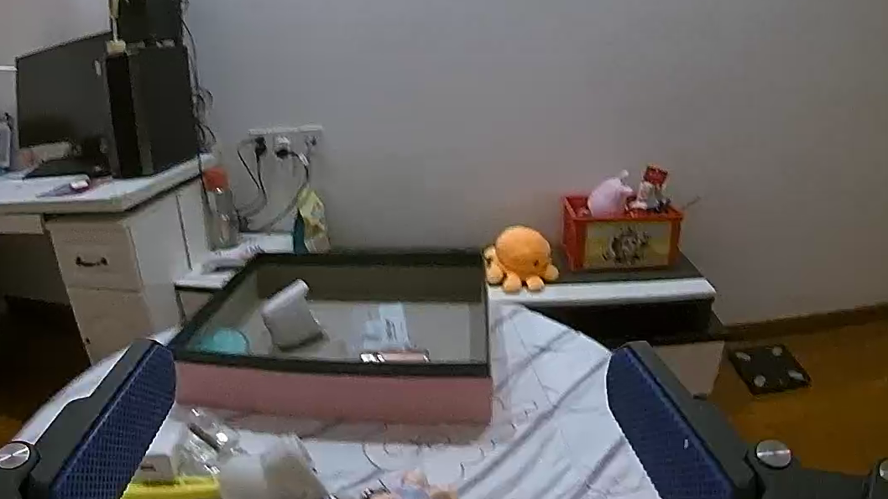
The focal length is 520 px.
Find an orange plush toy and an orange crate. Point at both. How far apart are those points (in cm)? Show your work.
Orange plush toy: pixel (521, 254), depth ≈ 124.8 cm
Orange crate: pixel (642, 239), depth ≈ 125.9 cm
Difference across the image ≈ 34.9 cm
Depth difference = 125.9 - 124.8 = 1.1 cm
Straight-line distance = √(difference across the image² + depth difference²) = √(34.9² + 1.1²) = 34.9 cm
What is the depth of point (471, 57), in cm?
143.2
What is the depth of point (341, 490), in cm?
31.0
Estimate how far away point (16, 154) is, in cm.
177.4
